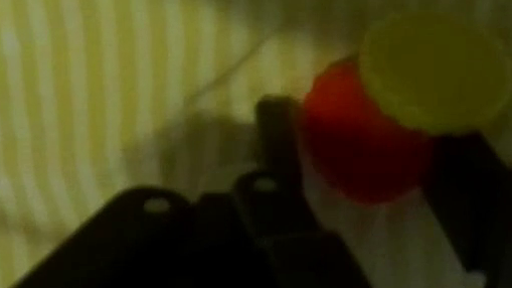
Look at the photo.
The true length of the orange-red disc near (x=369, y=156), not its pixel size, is 1 in.
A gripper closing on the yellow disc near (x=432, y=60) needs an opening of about 1 in.
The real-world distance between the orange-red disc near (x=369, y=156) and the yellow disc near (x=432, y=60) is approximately 1 in.
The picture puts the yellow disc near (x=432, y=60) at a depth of 6 in.
